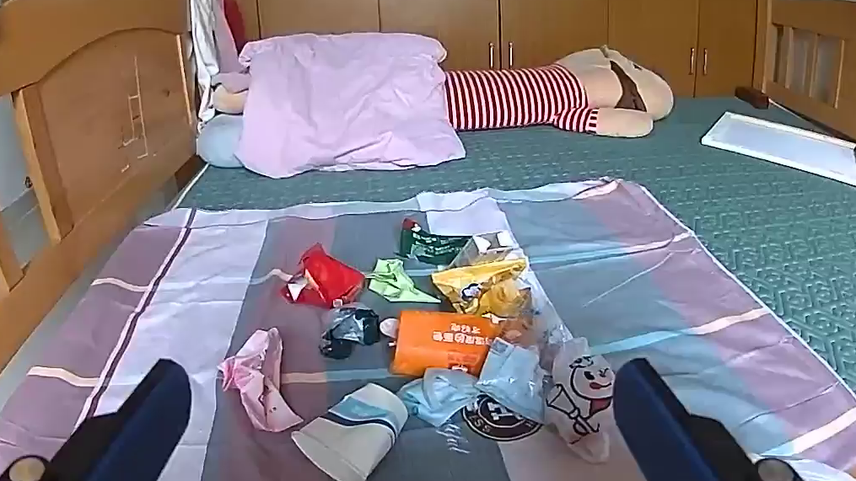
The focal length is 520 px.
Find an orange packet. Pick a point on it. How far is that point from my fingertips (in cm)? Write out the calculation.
Where the fingertips would meet: pixel (398, 354), depth ~ 13.1 cm
Orange packet: pixel (443, 344), depth ~ 50.8 cm
Ahead = object depth - fingertip depth = 50.8 - 13.1 = 37.7 cm
Right of the fingertips ~ 4.4 cm
Down from the fingertips ~ 9.0 cm
Total distance = sqrt(ahead**2 + right**2 + down**2) = sqrt(37.7**2 + 4.4**2 + 9.0**2) = 39.0 cm
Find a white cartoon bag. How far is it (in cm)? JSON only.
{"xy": [578, 394], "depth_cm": 41.6}
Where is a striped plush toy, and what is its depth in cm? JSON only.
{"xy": [548, 95], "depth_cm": 128.7}
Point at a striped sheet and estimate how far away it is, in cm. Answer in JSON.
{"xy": [632, 285], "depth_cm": 64.1}
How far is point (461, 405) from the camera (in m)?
0.462
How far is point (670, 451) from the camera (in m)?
0.080
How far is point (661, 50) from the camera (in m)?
1.591
